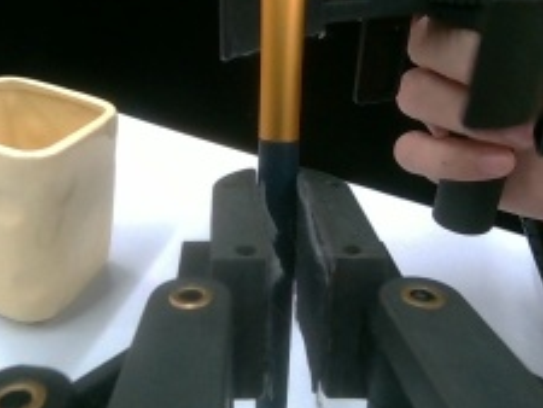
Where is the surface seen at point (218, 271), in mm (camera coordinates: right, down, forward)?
(-7, 9, 67)

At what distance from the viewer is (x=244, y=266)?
6.7 centimetres

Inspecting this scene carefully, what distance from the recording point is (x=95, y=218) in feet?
0.937

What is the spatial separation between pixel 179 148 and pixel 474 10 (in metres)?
0.375

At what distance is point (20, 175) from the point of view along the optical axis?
0.228m

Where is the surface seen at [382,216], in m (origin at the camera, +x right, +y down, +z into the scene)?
(0.095, 0.010, 0.466)

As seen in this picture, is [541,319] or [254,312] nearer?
[254,312]

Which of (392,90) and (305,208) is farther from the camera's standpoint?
(392,90)

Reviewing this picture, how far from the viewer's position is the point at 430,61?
185 millimetres

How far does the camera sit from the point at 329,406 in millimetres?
285

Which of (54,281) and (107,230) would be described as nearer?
(54,281)

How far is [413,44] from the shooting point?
0.616 feet

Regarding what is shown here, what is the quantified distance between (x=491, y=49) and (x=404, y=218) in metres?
0.362

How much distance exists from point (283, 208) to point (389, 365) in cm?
3.5

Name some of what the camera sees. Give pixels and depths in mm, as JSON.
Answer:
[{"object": "makeup brush", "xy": [278, 73], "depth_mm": 85}]

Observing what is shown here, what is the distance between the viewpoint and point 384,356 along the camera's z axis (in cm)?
6.4

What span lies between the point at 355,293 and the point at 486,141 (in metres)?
0.150

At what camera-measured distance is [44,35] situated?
43.46 inches
